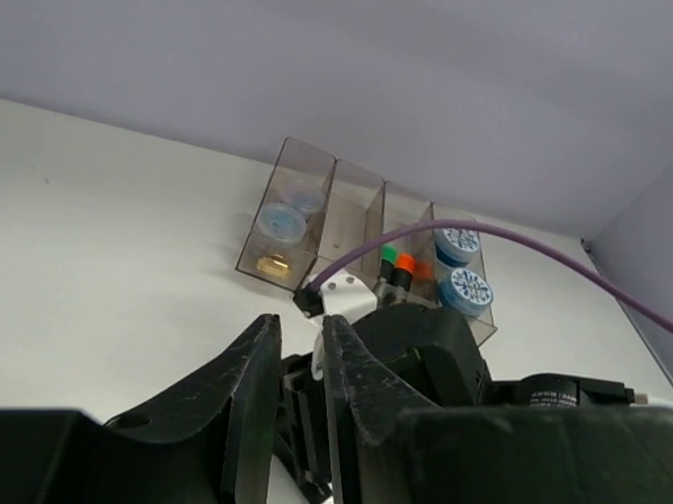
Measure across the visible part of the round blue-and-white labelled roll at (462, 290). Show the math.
Actual size ≈ 6.5 cm
Edges: (441, 281), (491, 302)
Size in the image = √((491 − 441)² + (302 − 281)²) = 54 px
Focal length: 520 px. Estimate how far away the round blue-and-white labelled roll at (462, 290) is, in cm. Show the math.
Depth = focal length × actual size / size in the image = 520 × 6.5 / 54 = 62.6 cm
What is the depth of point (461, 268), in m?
0.66
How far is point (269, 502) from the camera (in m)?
0.44
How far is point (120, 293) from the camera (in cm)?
51.8
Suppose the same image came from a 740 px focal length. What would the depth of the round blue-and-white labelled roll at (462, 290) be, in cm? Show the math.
Depth = focal length × actual size / size in the image = 740 × 6.5 / 54 = 89.1 cm
